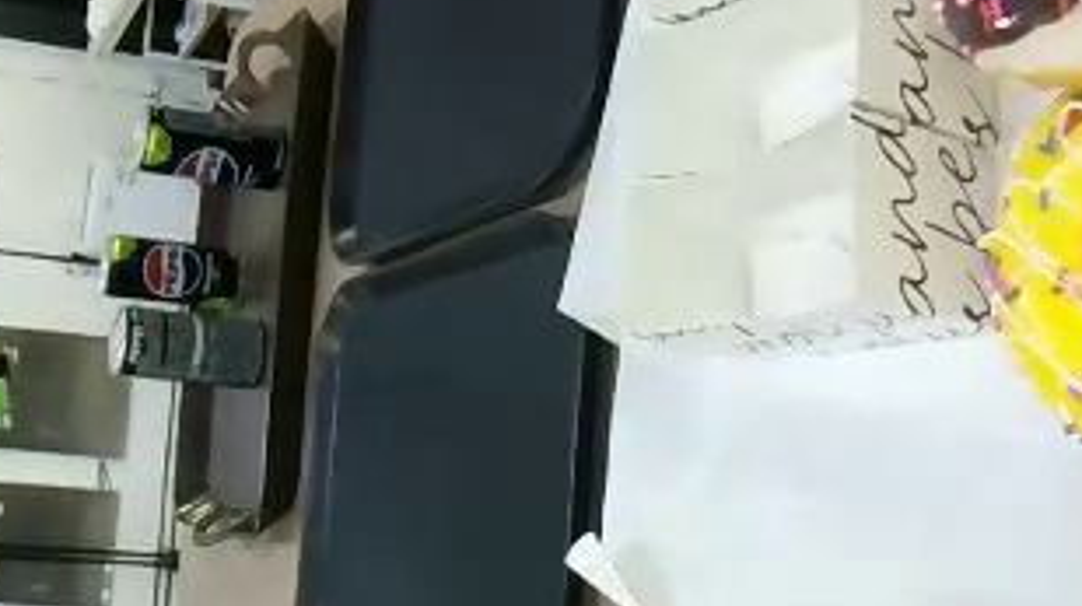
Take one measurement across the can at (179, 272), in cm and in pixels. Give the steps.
True span: about 10.8 cm
Opposite edges: (105, 266), (234, 277)
Apparent span = sqrt((234 - 105)^2 + (277 - 266)^2) = 129 px
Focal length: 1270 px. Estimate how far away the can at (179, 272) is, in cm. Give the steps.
Depth = focal length * true span / apparent span = 1270 * 10.8 / 129 = 106.3 cm
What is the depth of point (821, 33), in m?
0.32
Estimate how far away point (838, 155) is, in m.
0.31
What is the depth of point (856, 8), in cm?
29.9
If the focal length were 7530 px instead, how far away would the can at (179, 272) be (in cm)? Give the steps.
Depth = focal length * true span / apparent span = 7530 * 10.8 / 129 = 630.4 cm
